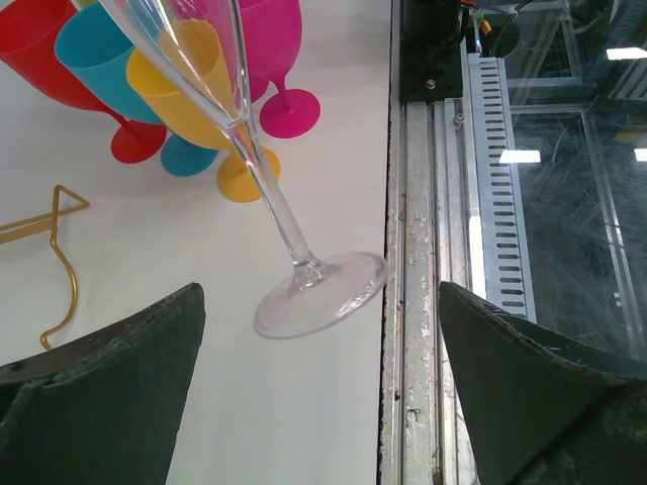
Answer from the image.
**distance from the surface at <548, 187> to the surface at <149, 302>? Measure in m. Just the number.**
0.415

**Of the surface at <565, 270> and the surface at <408, 173>, which is a longer way from the camera?**
surface at <408, 173>

**Can you tell how far the surface at <548, 187> is from the camera? Measure in m. Just the number.**
0.382

